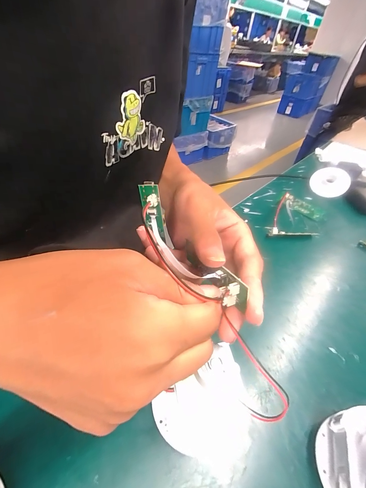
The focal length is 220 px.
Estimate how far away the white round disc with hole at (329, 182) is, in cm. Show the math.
Edge pixels: (308, 182), (351, 182)
Actual size ≈ 8.8 cm
Apparent size = 351 - 308 = 43 px
Distance = focal length × actual size / apparent size = 220 × 8.8 / 43 = 45.0 cm
